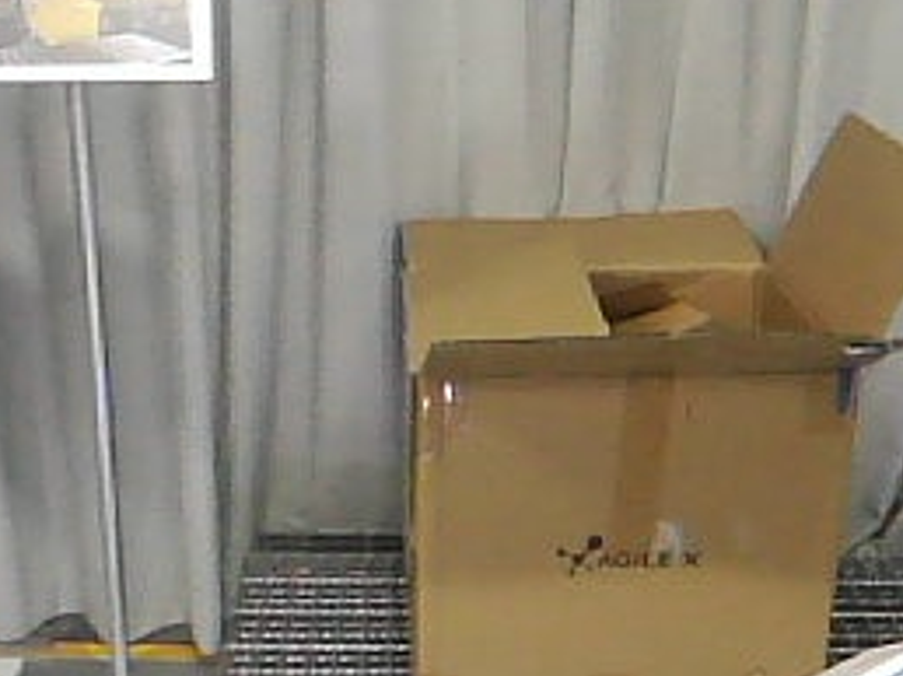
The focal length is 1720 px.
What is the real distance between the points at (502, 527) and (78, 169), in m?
0.801
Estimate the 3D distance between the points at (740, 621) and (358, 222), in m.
0.877
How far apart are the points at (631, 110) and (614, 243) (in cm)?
24.0
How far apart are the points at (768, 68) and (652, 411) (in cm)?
73.1
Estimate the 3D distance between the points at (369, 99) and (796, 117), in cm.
58.3
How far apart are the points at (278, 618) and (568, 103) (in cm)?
83.3
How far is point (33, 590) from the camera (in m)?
2.702
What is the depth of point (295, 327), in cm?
259.1
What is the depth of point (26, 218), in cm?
249.2
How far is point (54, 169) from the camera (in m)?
2.371
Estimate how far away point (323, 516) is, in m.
2.802
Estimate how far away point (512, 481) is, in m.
1.981
